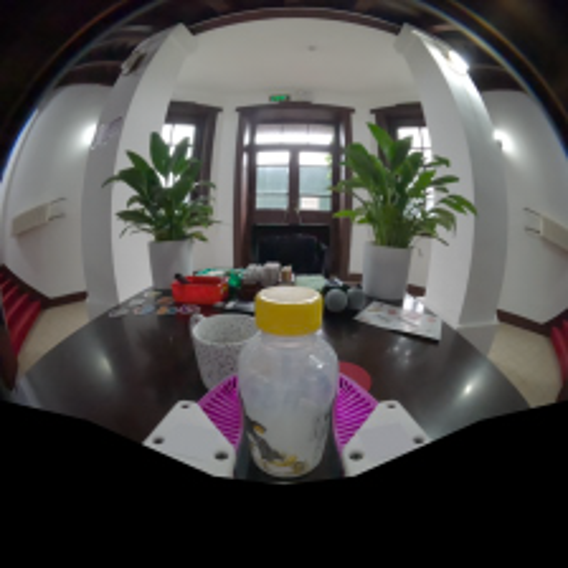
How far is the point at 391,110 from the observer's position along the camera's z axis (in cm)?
230.4

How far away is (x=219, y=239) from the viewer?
341.4cm

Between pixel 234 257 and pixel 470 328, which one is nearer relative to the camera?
pixel 470 328

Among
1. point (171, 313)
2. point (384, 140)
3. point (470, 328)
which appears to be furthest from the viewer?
point (470, 328)

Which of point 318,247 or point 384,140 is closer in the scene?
point 384,140

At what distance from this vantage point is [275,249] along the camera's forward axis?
3.628ft

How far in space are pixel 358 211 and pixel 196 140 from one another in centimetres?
357.2

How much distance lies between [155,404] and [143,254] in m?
1.42

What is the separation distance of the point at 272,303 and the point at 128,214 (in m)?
0.63

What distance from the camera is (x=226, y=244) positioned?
3439mm

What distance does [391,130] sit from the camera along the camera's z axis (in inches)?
104.62

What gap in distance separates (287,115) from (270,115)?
298 millimetres

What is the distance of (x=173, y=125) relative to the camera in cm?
255.4

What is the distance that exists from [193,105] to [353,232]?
3.38 meters

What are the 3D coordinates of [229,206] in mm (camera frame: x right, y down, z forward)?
(-866, -1202, 3274)

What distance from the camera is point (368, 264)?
24.64 inches

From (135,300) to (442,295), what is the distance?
5.207 ft

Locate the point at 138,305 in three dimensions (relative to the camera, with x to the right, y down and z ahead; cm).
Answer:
(-40.5, 6.2, 51.4)

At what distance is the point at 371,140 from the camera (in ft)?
9.17

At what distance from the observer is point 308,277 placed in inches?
26.56

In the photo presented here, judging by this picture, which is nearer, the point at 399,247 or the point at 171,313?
the point at 171,313

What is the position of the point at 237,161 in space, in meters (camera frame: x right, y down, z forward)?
(-0.747, -1.918, 3.057)

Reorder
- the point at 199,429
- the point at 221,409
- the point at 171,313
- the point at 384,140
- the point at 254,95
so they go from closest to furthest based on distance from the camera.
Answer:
the point at 199,429 < the point at 221,409 < the point at 171,313 < the point at 384,140 < the point at 254,95
